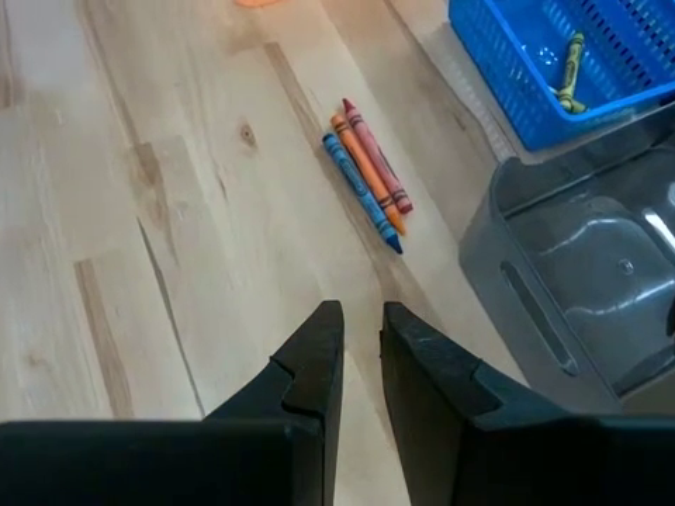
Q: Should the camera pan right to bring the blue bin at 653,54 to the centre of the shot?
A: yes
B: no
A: A: yes
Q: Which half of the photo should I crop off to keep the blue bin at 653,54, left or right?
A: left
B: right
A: A: left
